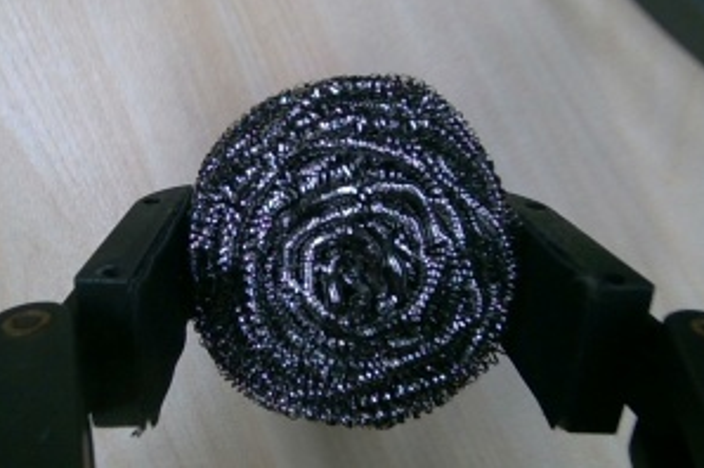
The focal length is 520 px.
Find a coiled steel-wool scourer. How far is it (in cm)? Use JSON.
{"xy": [353, 265], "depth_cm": 6.7}
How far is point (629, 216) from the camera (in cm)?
13.7
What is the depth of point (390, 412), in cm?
6.9
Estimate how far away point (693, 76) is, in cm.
13.9
